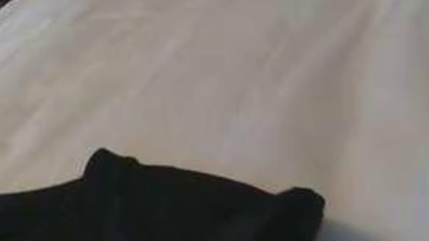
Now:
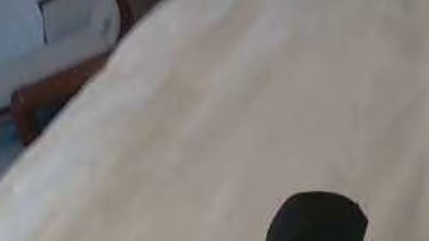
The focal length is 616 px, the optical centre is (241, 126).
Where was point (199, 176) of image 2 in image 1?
[156, 26]
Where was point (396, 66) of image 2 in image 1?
out of view
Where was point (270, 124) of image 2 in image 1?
out of view
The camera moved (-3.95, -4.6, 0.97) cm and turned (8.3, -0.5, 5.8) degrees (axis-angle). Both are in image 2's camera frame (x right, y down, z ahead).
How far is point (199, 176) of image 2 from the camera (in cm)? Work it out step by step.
In image 1: (156, 26)
Lens distortion: small
Without the rotation = (156, 26) rotated by (-8.3, 0.5, -5.8) degrees = (157, 125)
Shift in y = 125 - 176 = -51 px
Pixels from centre = 125 - 126 = -1 px
Depth = (focal length * move down - pixels from centre * move ahead) / shift = (616 * (-4.6) - (-1) * 0.97) / (-51) = (-2833.6 - (-0.97)) / (-51) = -2832.63 / (-51) = 55.5 cm
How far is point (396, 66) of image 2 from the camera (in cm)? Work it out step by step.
In image 1: out of view, so can't triangulate
Estimated depth: about 55.3 cm
